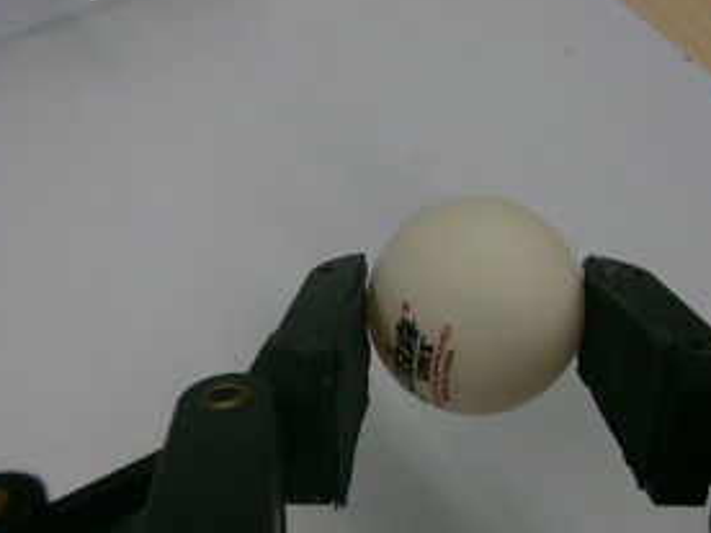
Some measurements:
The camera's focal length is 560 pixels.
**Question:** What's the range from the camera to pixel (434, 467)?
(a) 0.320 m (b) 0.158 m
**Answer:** b

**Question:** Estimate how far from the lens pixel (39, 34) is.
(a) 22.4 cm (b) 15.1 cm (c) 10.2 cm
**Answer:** a

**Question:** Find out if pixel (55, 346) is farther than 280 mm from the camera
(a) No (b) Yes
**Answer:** a

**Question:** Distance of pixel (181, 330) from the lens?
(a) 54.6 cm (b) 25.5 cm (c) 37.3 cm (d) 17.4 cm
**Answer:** d

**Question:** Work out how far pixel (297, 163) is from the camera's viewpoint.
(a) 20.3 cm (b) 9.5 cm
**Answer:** a

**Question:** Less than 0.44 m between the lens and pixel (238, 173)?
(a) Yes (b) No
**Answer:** a

